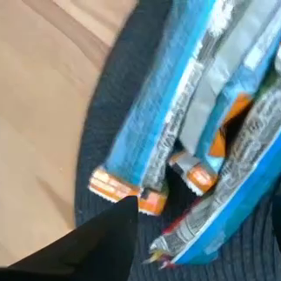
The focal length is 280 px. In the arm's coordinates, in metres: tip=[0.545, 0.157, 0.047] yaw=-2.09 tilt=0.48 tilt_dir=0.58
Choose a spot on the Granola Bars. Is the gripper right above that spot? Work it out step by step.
Granola Bars: pixel (246, 150)
Where the gripper would land: (218, 195)
Gap right in the picture ~ 0.011 m
Gap up in the picture ~ 0.020 m
Picture right, in the arm's axes = (cos(yaw), sin(yaw)) = (cos(-2.09), sin(-2.09)) = (-0.496, -0.868)
Picture up, in the arm's axes = (-sin(yaw), cos(yaw)) = (0.868, -0.496)
Move = gap right * picture right + gap up * picture up = 0.011 * (-0.496, -0.868) + 0.020 * (0.868, -0.496) = (0.012, -0.019) m
Goal = tip + move = (0.545, 0.157) + (0.012, -0.019) = (0.557, 0.138) m
Length of the move = sqrt(0.012**2 + (-0.019)**2) = 0.022 m
Lined up (within 0.02 m)? 0.022 >= 0.02, so no
